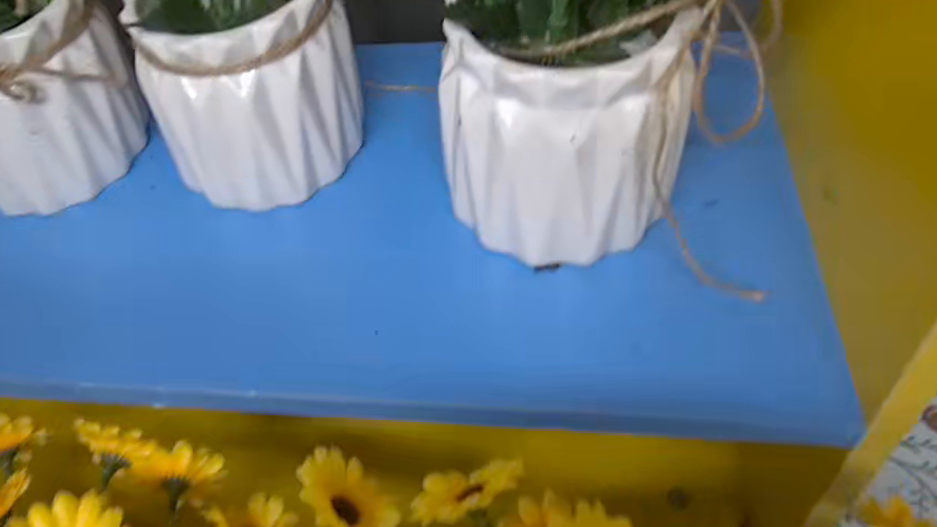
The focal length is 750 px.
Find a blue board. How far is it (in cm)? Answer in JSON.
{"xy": [332, 306], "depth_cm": 29.5}
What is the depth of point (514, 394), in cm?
25.9
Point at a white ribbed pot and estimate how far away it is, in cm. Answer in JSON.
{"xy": [266, 125], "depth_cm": 29.8}
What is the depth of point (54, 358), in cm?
29.5
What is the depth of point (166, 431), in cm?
30.8
